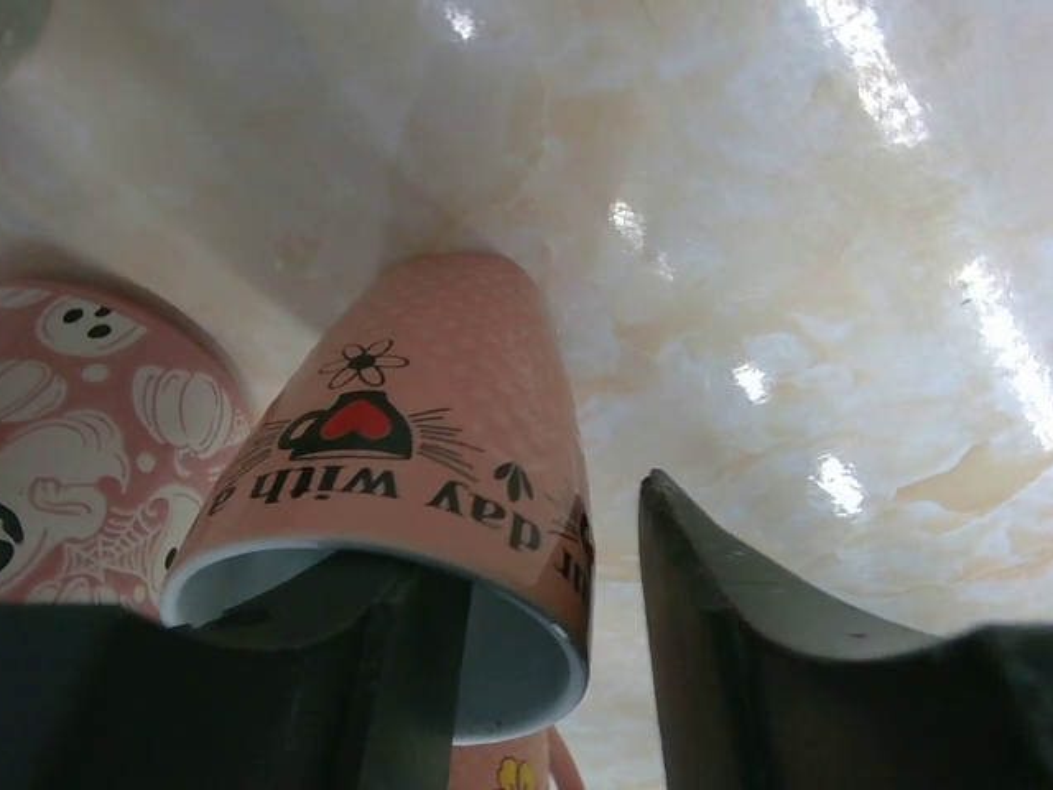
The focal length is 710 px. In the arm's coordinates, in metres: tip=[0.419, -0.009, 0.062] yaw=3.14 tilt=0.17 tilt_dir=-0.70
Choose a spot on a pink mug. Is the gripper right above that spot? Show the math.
Pink mug: at (412, 395)
Going straight down, the gripper lands at: (553, 487)
Gap right in the picture ≈ -0.021 m
Gap up in the picture ≈ 0.038 m
Picture right, in the arm's axes = (cos(yaw), sin(yaw)) = (cos(3.14), sin(3.14)) = (-1.000, 0.002)
Picture up, in the arm's axes = (-sin(yaw), cos(yaw)) = (-0.002, -1.000)
Move = gap right × picture right + gap up × picture up = -0.021 × (-1.000, 0.002) + 0.038 × (-0.002, -1.000) = (0.021, -0.038) m
Target = tip + move = (0.419, -0.009) + (0.021, -0.038) = (0.440, -0.047) m
Distance to move = √(0.021² + (-0.038)²) = 0.043 m
Lined up (within 0.02 m)? 0.043 ≥ 0.02, so no
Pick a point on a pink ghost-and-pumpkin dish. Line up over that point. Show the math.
Pink ghost-and-pumpkin dish: at (41, 445)
Going straight down, the gripper lands at: (553, 487)
Gap right in the picture ≈ -0.107 m
Gap up in the picture ≈ 0.008 m
Picture right, in the arm's axes = (cos(yaw), sin(yaw)) = (cos(3.14), sin(3.14)) = (-1.000, 0.002)
Picture up, in the arm's axes = (-sin(yaw), cos(yaw)) = (-0.002, -1.000)
Move = gap right × picture right + gap up × picture up = -0.107 × (-1.000, 0.002) + 0.008 × (-0.002, -1.000) = (0.107, -0.008) m
Target = tip + move = (0.419, -0.009) + (0.107, -0.008) = (0.526, -0.017) m
Distance to move = √(0.107² + (-0.008)²) = 0.107 m
Lined up before moving (within 0.02 m)? 0.107 ≥ 0.02, so no
